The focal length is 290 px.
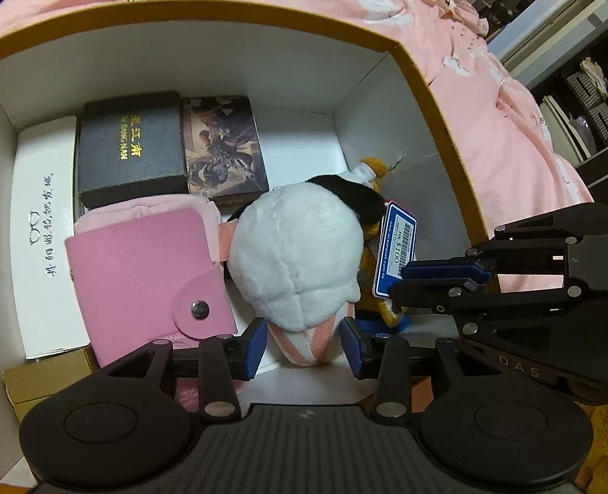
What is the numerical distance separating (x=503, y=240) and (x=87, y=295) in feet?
0.737

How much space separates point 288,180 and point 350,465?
0.690 ft

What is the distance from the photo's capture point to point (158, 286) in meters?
0.123

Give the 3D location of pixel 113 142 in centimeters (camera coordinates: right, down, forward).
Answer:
(-12.1, -6.7, 14.9)

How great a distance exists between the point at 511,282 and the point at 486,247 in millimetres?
77

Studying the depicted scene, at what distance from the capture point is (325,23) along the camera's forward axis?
15.0 centimetres

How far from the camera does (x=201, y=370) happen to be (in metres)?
0.077

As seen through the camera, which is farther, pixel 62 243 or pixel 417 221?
pixel 417 221

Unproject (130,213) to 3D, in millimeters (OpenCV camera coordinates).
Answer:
(-85, -17, 124)

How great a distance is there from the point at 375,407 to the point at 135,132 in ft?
0.642

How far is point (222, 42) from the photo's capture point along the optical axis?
0.145m

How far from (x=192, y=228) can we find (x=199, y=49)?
11.6cm

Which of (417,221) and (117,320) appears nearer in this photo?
(117,320)

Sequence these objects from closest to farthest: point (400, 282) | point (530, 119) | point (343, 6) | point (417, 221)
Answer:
point (400, 282)
point (417, 221)
point (343, 6)
point (530, 119)

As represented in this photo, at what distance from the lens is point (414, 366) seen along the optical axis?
0.297ft

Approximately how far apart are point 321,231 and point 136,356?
0.106m

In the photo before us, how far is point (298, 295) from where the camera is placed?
147 millimetres

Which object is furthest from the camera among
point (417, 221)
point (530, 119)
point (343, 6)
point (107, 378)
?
point (530, 119)

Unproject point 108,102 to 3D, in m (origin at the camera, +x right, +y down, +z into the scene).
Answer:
(-0.135, -0.101, 0.150)

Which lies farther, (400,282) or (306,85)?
(306,85)

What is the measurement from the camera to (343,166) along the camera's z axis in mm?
259

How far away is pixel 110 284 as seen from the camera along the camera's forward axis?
0.112 metres

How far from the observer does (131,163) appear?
0.499 ft
